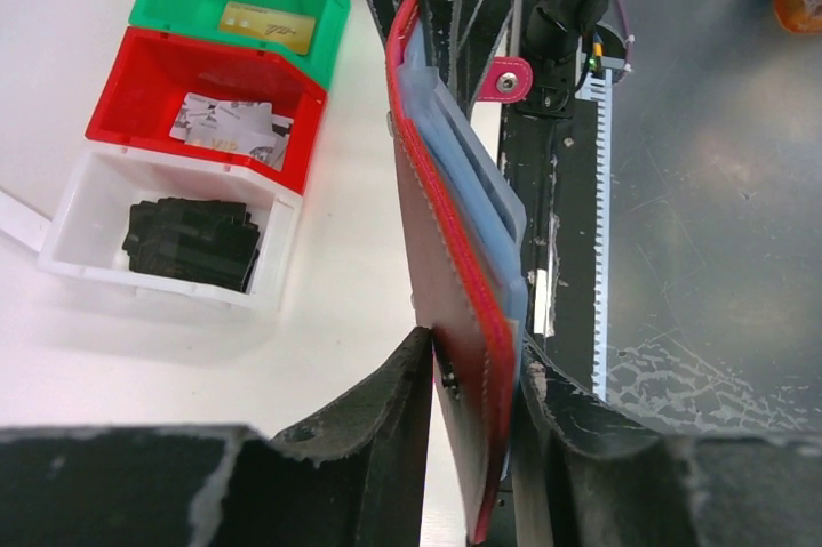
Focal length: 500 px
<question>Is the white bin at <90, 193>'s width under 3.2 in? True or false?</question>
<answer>False</answer>
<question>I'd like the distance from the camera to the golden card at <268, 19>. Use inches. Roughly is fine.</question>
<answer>Approximately 22 in</answer>
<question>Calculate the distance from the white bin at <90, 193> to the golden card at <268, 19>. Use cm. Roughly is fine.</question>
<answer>Approximately 28 cm</answer>
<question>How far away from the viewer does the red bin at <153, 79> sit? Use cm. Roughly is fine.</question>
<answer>Approximately 49 cm</answer>
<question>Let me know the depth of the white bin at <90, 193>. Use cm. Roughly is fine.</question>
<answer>Approximately 43 cm</answer>
